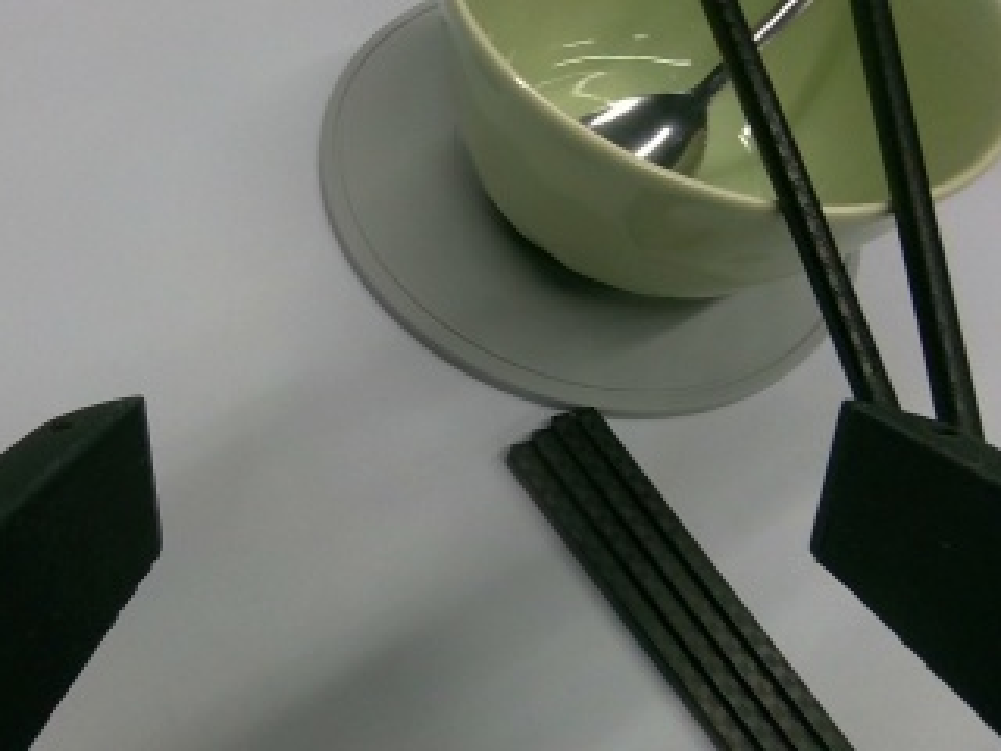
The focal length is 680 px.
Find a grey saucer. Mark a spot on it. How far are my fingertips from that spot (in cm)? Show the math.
Where the fingertips would meet: pixel (483, 421), depth ≈ 11.4 cm
Grey saucer: pixel (574, 342), depth ≈ 17.3 cm
Forward = object depth - fingertip depth = 17.3 - 11.4 = 5.9 cm
Right of the fingertips ≈ 2.8 cm
Down from the fingertips ≈ -1.6 cm
Total distance = sqrt(forward^2 + right^2 + down^2) = sqrt(5.9^2 + 2.8^2 + (-1.6)^2) = 6.7 cm
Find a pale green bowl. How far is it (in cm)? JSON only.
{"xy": [652, 229], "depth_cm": 13.0}
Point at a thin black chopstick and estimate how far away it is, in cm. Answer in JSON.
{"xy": [880, 42], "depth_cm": 12.6}
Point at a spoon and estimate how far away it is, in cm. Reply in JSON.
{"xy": [652, 123], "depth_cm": 16.7}
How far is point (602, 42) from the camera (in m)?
0.196
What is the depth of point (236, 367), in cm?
16.6
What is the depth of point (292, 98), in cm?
20.4
